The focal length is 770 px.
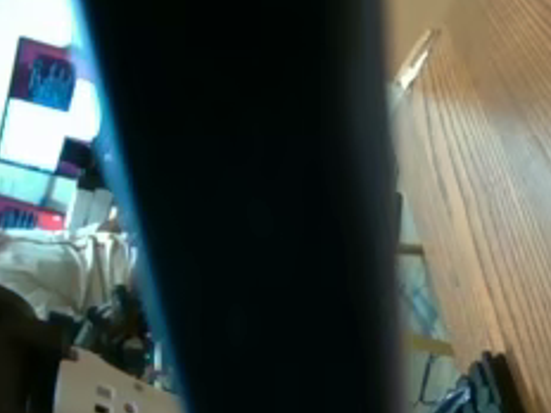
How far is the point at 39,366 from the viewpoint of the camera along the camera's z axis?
0.36 m

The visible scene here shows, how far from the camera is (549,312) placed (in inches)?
22.12

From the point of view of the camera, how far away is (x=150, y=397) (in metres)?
0.38

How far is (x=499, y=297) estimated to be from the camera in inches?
24.58

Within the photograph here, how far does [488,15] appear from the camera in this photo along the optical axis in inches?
30.26

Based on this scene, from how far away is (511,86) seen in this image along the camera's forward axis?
69.5 centimetres

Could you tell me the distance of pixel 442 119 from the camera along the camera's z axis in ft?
2.63

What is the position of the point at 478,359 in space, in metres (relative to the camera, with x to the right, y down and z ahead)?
(0.171, 0.128, 0.629)

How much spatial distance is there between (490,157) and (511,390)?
22.3 centimetres

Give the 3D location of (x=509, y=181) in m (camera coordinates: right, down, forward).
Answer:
(0.203, -0.021, 0.658)

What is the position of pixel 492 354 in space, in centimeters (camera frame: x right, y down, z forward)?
(17.8, 12.1, 61.3)

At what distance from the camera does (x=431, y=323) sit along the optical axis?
716 millimetres

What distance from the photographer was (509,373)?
587 millimetres

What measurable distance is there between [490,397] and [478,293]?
0.358 ft

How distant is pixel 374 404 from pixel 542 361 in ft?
1.82
